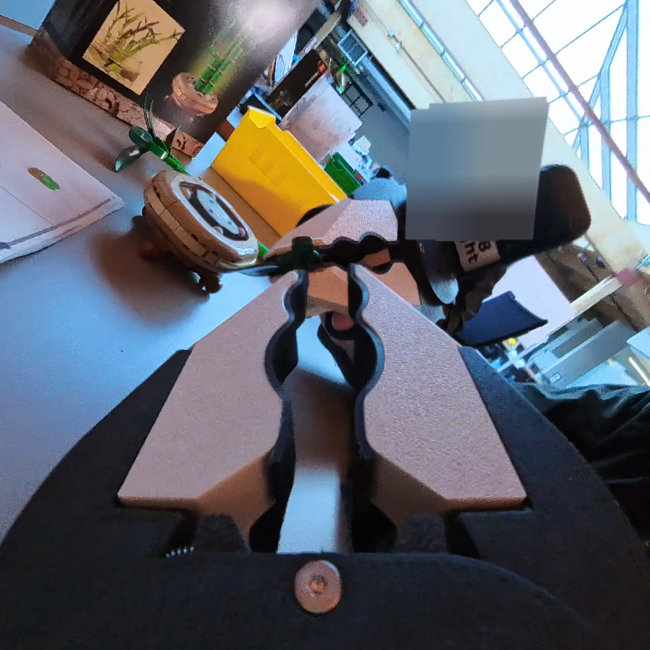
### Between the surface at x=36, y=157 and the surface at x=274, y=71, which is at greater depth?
surface at x=274, y=71

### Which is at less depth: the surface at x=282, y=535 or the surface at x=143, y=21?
surface at x=282, y=535

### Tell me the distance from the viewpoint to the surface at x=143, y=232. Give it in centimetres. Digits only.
33.1

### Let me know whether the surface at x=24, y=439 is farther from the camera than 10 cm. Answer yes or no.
yes

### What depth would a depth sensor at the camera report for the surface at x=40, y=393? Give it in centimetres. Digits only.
18.1

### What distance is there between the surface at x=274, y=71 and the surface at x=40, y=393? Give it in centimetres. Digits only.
135.9

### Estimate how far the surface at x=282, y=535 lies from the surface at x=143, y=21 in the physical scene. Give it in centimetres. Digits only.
46.8

